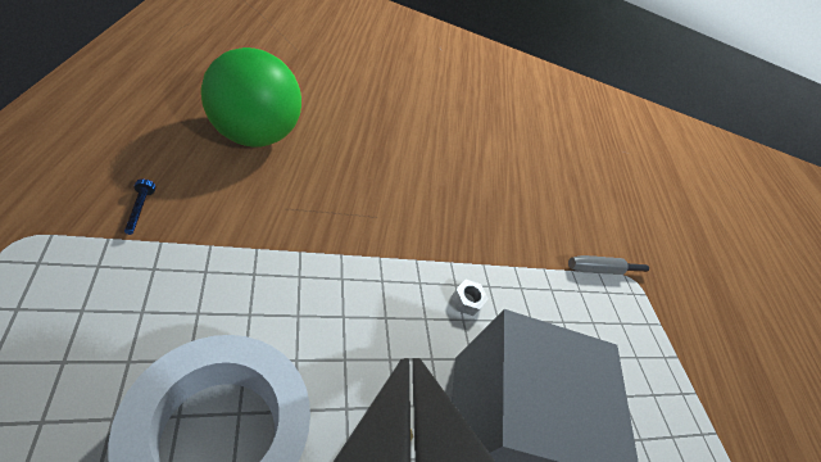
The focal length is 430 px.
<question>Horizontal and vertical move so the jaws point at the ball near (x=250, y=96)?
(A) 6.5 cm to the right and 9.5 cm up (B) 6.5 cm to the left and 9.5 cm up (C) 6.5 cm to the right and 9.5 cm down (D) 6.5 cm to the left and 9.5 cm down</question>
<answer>(B) 6.5 cm to the left and 9.5 cm up</answer>
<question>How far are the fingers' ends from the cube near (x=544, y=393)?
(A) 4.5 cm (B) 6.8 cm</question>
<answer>(A) 4.5 cm</answer>
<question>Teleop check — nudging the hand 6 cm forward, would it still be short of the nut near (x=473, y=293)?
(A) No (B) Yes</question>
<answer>(A) No</answer>
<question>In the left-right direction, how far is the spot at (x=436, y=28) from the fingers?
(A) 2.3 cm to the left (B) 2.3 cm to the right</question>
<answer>(B) 2.3 cm to the right</answer>
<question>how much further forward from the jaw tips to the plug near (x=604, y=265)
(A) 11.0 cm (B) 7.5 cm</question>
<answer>(B) 7.5 cm</answer>
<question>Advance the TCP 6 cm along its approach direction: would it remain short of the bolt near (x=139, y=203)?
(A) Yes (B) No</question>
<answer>(B) No</answer>
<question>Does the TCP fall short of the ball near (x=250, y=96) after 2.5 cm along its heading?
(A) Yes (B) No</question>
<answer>(A) Yes</answer>
